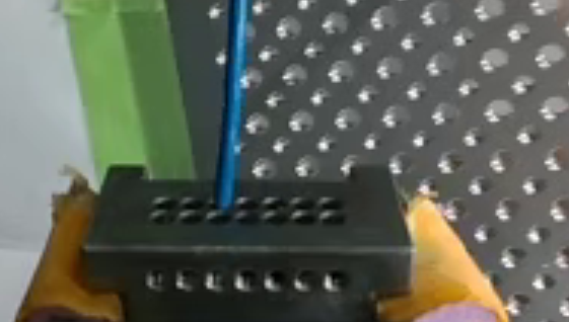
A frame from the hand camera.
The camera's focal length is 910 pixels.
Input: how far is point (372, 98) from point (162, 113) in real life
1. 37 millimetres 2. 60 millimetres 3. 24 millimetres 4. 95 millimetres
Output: 4. 95 millimetres
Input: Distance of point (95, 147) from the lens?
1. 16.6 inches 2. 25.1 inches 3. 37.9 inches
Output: 1. 16.6 inches
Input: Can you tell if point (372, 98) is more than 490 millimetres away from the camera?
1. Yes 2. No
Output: 2. No
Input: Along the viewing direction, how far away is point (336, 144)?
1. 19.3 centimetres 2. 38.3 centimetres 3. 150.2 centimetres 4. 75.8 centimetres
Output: 2. 38.3 centimetres
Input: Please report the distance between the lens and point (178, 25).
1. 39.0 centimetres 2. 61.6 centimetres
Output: 1. 39.0 centimetres
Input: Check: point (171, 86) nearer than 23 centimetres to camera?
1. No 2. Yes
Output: 1. No
